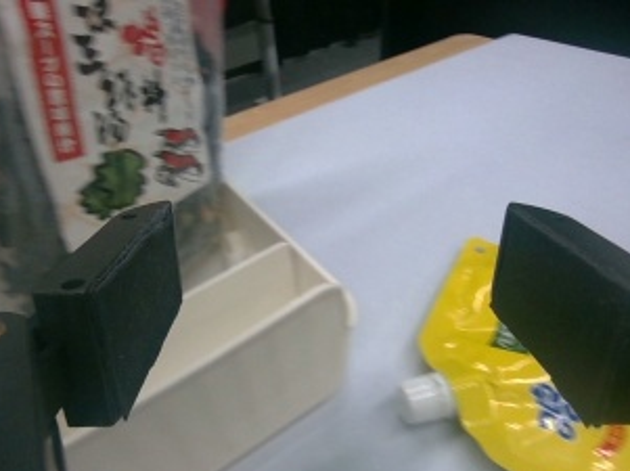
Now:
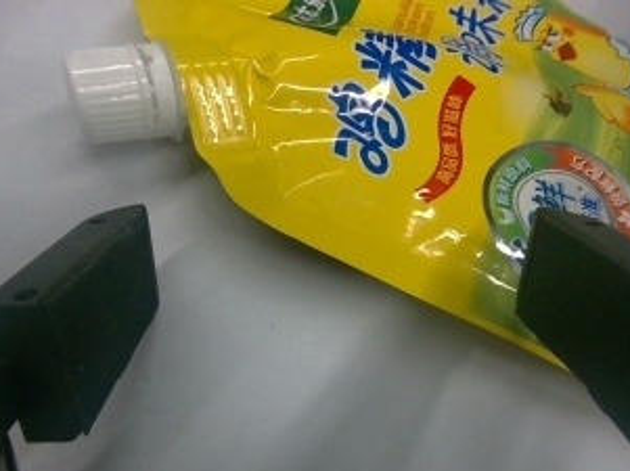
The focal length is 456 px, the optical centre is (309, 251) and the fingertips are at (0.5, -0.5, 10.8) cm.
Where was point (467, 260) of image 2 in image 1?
out of view
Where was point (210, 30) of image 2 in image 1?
[459, 356]
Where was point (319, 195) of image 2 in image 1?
[535, 452]
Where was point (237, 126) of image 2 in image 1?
[484, 414]
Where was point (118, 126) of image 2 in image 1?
[425, 415]
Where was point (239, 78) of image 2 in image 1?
[481, 387]
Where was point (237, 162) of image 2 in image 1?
[485, 432]
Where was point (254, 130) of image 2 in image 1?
[493, 415]
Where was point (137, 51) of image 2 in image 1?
[432, 379]
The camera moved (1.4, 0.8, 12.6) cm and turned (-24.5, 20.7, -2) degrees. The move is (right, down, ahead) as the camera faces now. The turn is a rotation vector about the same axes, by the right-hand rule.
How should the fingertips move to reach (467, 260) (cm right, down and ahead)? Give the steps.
Same point in image 1: out of view, so can't triangulate
Depth ≈ 10.5 cm
Right of the camera = (x − centre x) × depth ÷ focal length = (467 − 309) × 10.5 ÷ 456 = 3.6 cm
Down from the camera = (y − centre y) × depth ÷ focal length = (260 − 251) × 10.5 ÷ 456 = 0.2 cm
From the fingertips = (right, down, depth) − fingertips = (3.6, 0.2, 10.5) − (0.5, -0.5, 10.8) = (3.1, 0.7, -0.3) cm
Is that point where the fingertips would close? maybe
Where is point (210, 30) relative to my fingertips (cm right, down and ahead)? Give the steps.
Same point in image 1: (459, 356)
Lens distortion: small
Without the rotation = (459, 356) rotated by (24.5, -20.7, 2) degrees = (286, 158)
Shift in y = 158 − 30 = 128 px
Pixels from centre = 158 − 251 = -93 px
Depth = (focal length × move down − pixels from centre × move ahead) ÷ shift = (456 × 0.8 − (-93) × 12.6) ÷ 128 = (364.8 − (-1171.8)) ÷ 128 = 1536.6 ÷ 128 = 12.0 cm
Right of the camera = (x − centre x) × depth ÷ focal length = (210 − 309) × 12.0 ÷ 456 = -2.6 cm
Down from the camera = (y − centre y) × depth ÷ focal length = (30 − 251) × 12.0 ÷ 456 = -5.8 cm
From the fingertips = (right, down, depth) − fingertips = (-2.6, -5.8, 12.0) − (0.5, -0.5, 10.8) = (-3.1, -5.3, 1.2) cm
Is that point where the fingertips would close? no
